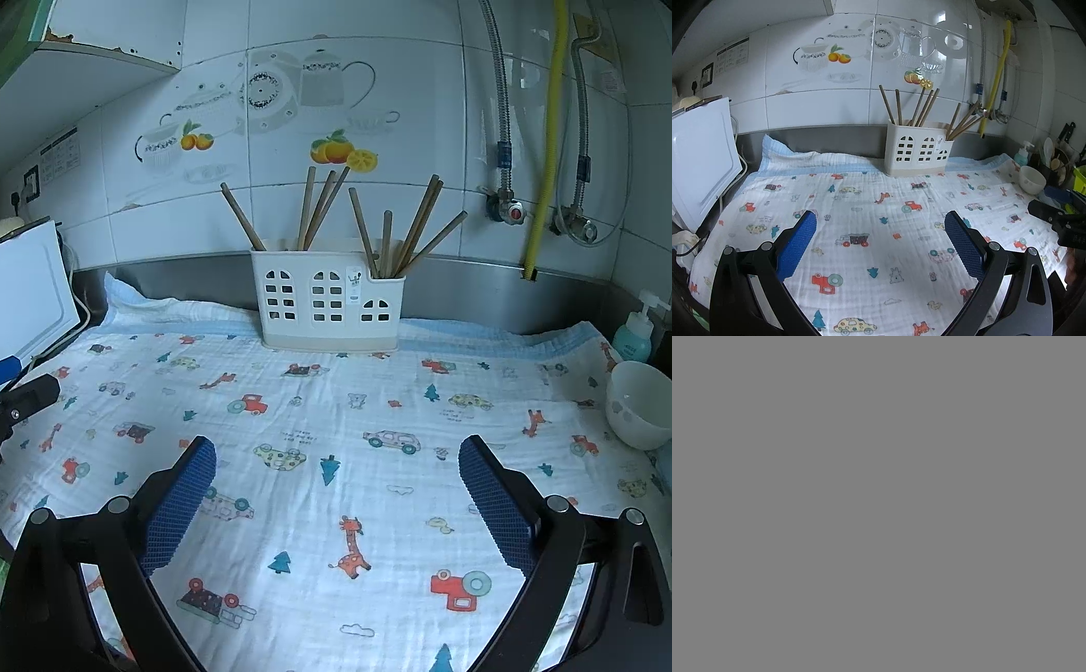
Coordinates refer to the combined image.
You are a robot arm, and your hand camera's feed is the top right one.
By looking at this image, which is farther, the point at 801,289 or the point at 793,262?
the point at 801,289

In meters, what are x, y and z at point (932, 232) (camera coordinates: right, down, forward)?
(0.095, 0.121, 0.266)

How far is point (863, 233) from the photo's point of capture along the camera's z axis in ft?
0.846

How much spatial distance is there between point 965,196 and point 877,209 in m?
0.230

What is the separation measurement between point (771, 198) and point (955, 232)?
36.8 centimetres

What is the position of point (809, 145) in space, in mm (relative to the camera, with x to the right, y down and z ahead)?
(-214, -67, 444)

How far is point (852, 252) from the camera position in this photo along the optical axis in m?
0.223

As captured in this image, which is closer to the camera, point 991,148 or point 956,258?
point 956,258

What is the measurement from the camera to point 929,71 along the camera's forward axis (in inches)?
16.39

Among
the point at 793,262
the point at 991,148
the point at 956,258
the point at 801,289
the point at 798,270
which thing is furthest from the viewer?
the point at 991,148

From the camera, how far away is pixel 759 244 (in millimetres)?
194

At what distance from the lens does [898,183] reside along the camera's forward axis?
40.5cm

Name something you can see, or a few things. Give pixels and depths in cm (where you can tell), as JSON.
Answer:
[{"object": "white board", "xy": [700, 160]}, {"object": "white utensil holder", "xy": [918, 150], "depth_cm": 39.9}, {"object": "printed cloth", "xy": [879, 207], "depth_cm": 32.0}]

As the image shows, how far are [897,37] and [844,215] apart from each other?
49.1 centimetres

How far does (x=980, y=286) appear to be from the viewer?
0.040 meters

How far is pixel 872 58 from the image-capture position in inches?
14.71

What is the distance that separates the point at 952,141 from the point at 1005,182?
0.265m

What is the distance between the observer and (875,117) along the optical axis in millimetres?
466
